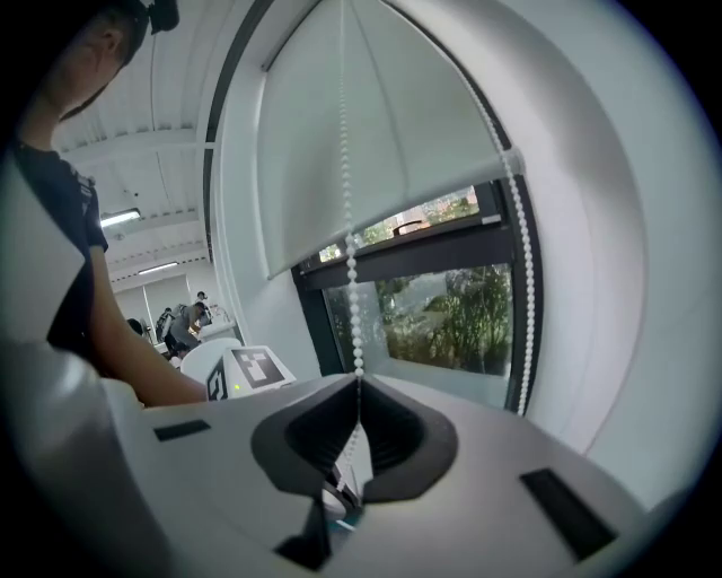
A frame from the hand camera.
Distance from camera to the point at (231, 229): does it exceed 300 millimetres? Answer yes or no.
yes

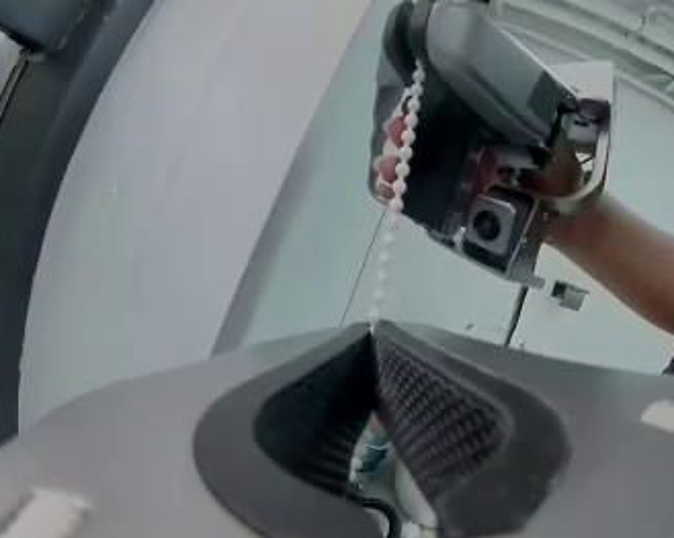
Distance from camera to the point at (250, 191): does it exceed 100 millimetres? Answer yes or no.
yes

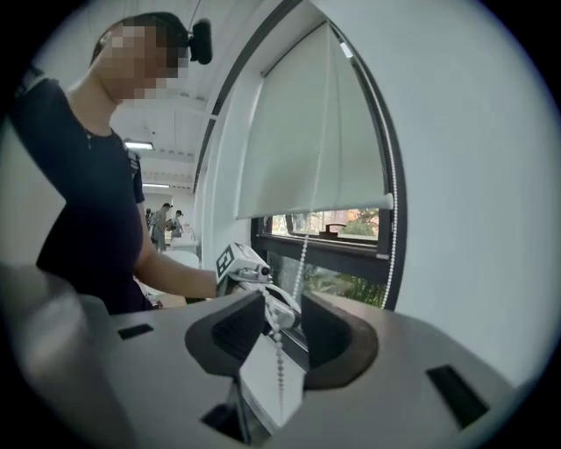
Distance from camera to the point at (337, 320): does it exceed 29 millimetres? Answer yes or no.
yes

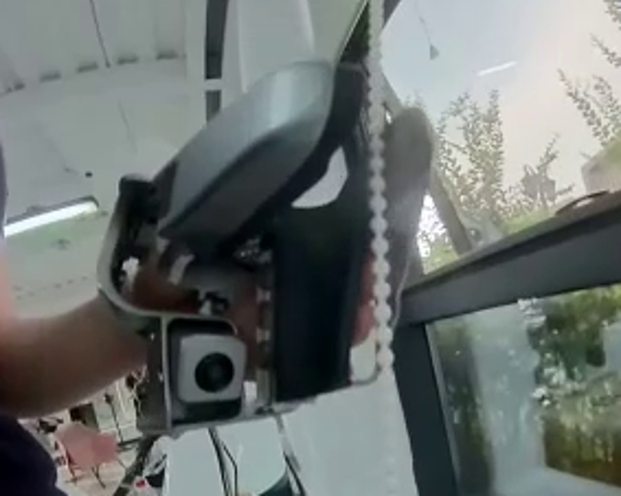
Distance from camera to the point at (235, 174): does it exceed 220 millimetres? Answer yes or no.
no

